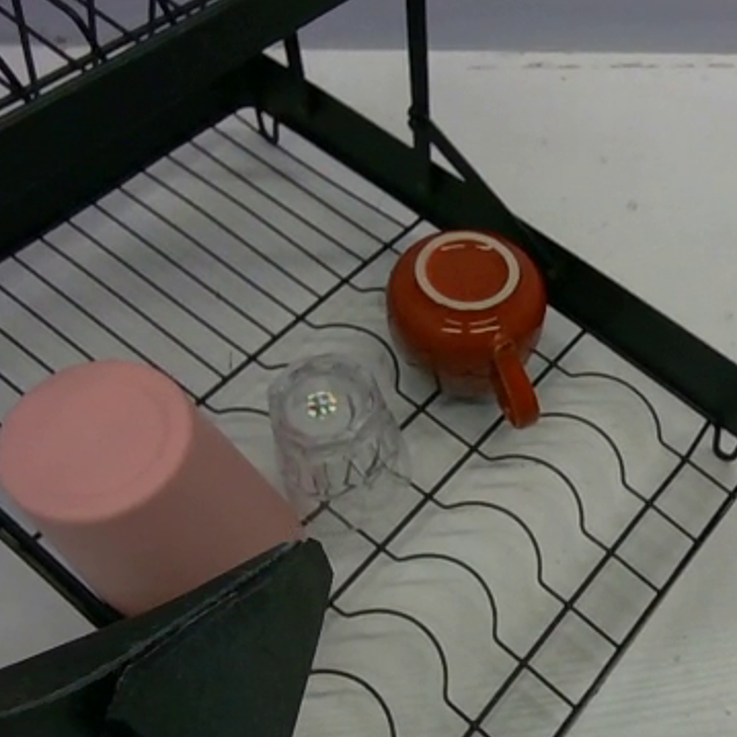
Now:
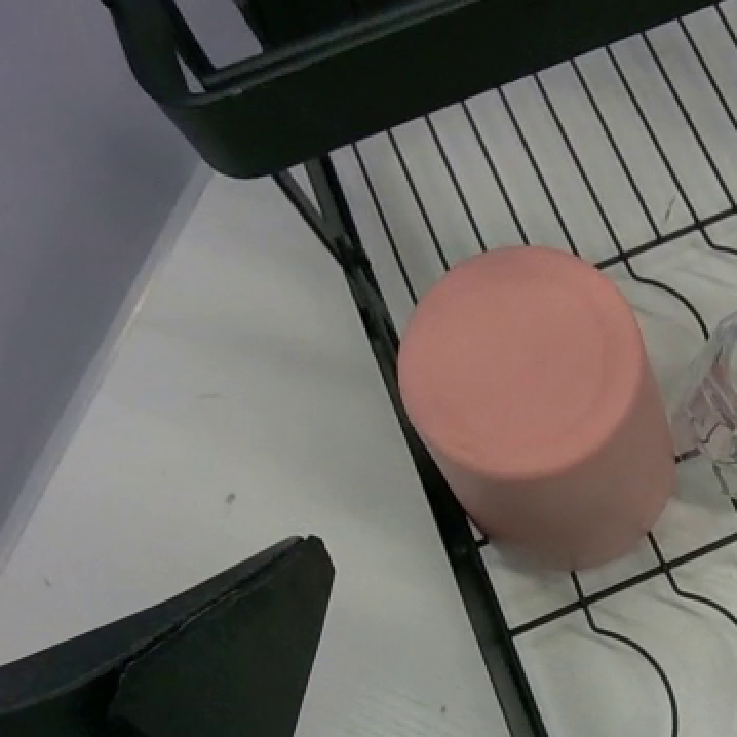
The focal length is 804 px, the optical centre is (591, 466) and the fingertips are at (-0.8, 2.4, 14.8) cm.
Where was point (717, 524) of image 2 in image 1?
[355, 554]
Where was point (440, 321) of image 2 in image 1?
[23, 433]
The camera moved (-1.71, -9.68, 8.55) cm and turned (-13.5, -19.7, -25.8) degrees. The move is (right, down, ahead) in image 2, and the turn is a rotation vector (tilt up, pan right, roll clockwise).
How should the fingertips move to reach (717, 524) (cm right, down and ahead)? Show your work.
In image 1: (355, 554)
Lens distortion: small
Without the rotation = (355, 554) rotated by (13.5, 19.7, 25.8) degrees = (657, 321)
Disparity in y = 321 - 524 = -203 px
Pixels from centre = 321 - 466 = -145 px
Depth = (focal length * move down - pixels from centre * move ahead) / disparity = (804 * (-9.68) - (-145) * 8.55) / (-203) = (-7782.72 - (-1239.75)) / (-203) = -6542.97 / (-203) = 32.2 cm
Right of the camera = (x - centre x) * depth / focal length = (717 - 591) * 32.2 / 804 = 5.0 cm
Down from the camera = (y - centre y) * depth / focal length = (524 - 466) * 32.2 / 804 = 2.3 cm
From the fingertips = (right, down, depth) - fingertips = (5.0, 2.3, 32.2) - (-0.8, 2.4, 14.8) = (5.8, -0.1, 17.4) cm
Would closing now pinch that exact spot? no
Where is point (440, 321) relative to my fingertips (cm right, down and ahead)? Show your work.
In image 1: (23, 433)
Lens distortion: small
Without the rotation = (23, 433) rotated by (13.5, 19.7, 25.8) degrees = (439, 93)
Disparity in y = 93 - 321 = -228 px
Pixels from centre = 93 - 466 = -373 px
Depth = (focal length * move down - pixels from centre * move ahead) / disparity = (804 * (-9.68) - (-373) * 8.55) / (-228) = (-7782.72 - (-3189.15)) / (-228) = -4593.57 / (-228) = 20.1 cm
Right of the camera = (x - centre x) * depth / focal length = (440 - 591) * 20.1 / 804 = -3.8 cm
Down from the camera = (y - centre y) * depth / focal length = (321 - 466) * 20.1 / 804 = -3.6 cm
From the fingertips = (right, down, depth) - fingertips = (-3.8, -3.6, 20.1) - (-0.8, 2.4, 14.8) = (-3.0, -6.0, 5.3) cm
Would closing now pinch that exact spot? no
